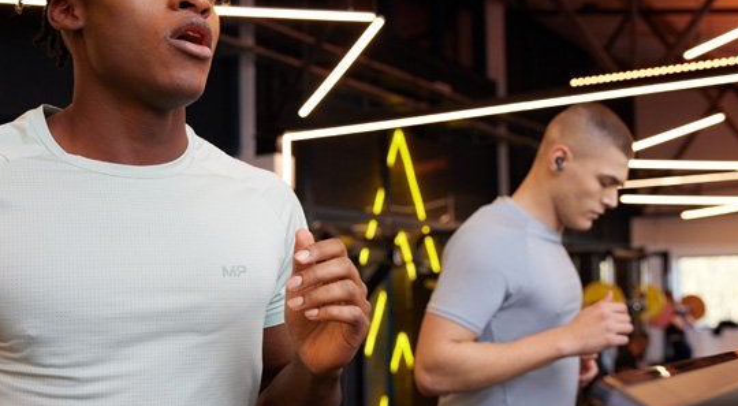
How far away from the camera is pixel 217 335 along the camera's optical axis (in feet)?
4.36

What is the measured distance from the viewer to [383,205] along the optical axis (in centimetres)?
1001

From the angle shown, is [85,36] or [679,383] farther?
[85,36]

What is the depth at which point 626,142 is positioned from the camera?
8.82 ft

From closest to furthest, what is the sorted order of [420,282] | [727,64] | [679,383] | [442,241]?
[679,383]
[727,64]
[420,282]
[442,241]

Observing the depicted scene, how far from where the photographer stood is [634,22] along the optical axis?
7.66m

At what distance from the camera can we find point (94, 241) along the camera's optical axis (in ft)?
4.23

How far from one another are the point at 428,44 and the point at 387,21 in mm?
1249

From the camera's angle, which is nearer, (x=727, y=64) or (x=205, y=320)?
(x=205, y=320)

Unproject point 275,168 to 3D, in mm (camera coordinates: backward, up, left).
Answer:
(-7531, 222, 608)

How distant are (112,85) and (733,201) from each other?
739 centimetres

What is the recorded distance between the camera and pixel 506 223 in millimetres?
2504

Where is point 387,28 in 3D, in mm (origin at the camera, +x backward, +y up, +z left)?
(-9865, 1491, -157)

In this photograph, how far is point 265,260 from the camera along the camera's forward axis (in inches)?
55.0

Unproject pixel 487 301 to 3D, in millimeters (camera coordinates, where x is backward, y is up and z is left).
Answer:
(-2386, -202, -242)

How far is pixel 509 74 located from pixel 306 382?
12.0m

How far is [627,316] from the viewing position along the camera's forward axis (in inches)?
92.3

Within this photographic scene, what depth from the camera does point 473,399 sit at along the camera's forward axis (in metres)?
2.43

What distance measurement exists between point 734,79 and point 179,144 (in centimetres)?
265

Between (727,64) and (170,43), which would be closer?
(170,43)

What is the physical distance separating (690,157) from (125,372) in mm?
16739

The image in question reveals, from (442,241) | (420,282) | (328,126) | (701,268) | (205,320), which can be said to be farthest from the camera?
(701,268)

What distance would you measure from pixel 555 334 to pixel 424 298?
4.75 m
